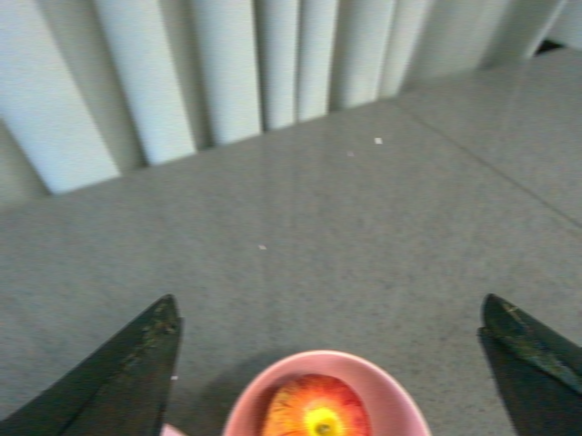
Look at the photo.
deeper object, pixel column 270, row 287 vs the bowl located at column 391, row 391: pixel column 270, row 287
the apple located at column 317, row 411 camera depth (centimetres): 22.3
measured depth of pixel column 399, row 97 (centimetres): 65.1
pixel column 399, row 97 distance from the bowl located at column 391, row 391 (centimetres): 55.0
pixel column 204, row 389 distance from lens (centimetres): 29.0
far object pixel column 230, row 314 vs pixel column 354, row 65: pixel column 354, row 65
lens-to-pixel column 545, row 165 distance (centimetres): 51.6
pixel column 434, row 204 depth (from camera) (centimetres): 45.3
